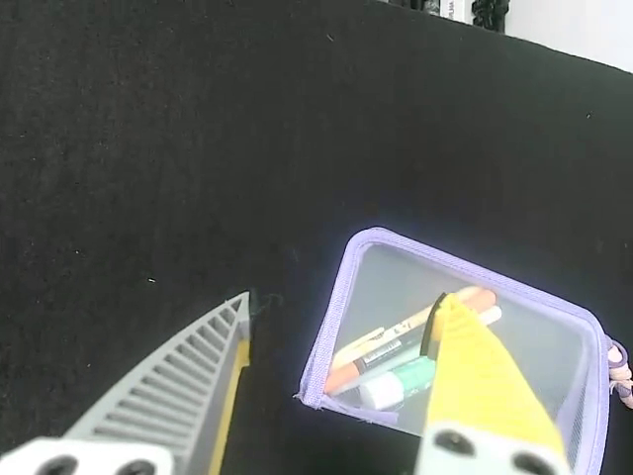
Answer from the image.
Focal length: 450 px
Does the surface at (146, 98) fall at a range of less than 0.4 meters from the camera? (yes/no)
Yes.
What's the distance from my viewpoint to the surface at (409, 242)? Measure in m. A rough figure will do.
0.31 meters.
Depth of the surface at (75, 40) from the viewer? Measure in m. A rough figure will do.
0.30 meters.
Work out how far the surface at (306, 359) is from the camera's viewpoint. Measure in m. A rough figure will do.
0.30 meters.
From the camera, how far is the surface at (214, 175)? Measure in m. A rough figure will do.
0.30 meters.
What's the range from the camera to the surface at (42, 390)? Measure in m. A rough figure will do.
0.26 meters.
